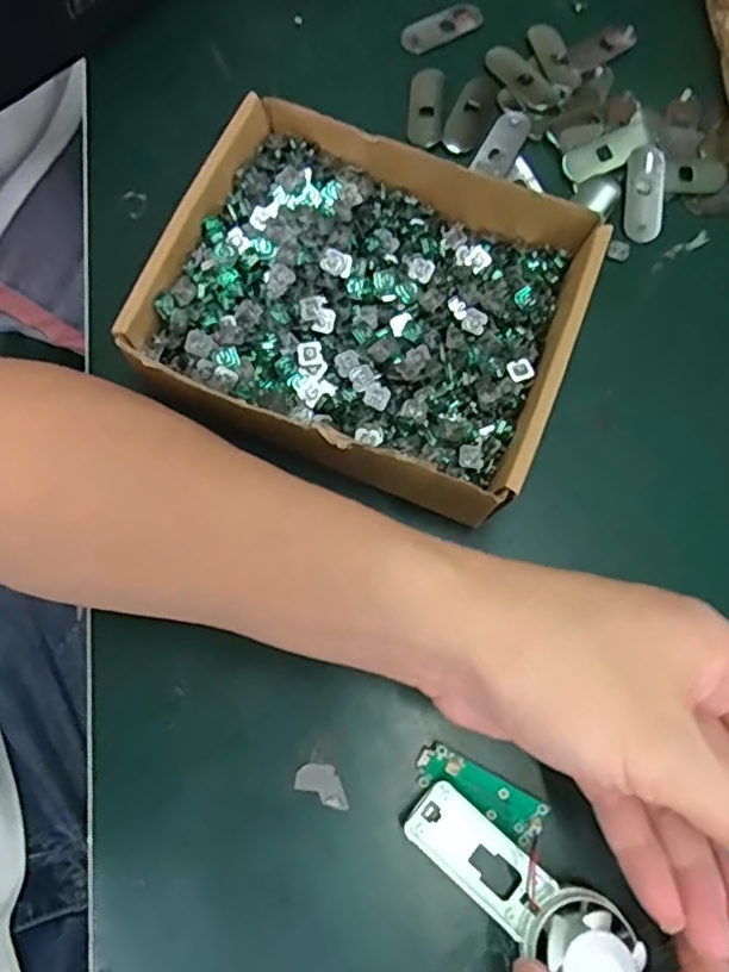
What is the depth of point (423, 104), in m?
0.360
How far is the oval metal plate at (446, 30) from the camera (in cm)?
37.3
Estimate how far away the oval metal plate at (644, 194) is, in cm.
34.6
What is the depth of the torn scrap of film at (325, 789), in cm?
26.7
